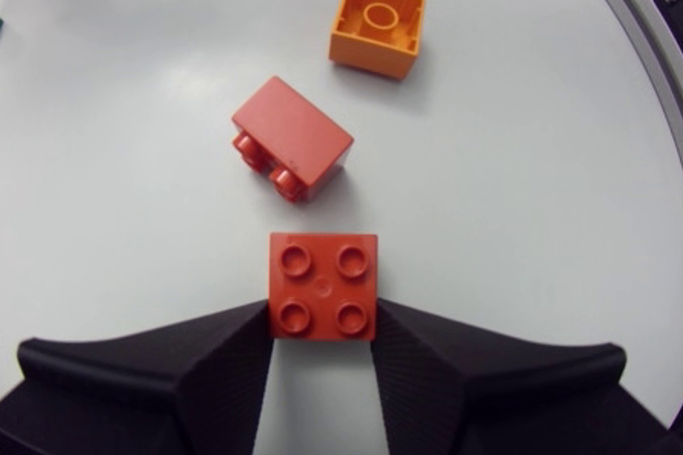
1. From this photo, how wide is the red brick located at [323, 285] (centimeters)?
3.2 cm
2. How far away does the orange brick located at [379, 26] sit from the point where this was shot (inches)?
It's about 4.4 in away.
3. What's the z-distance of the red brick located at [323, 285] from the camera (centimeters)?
10.0 cm.
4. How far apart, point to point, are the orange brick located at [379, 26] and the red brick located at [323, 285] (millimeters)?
My estimate is 93 mm.
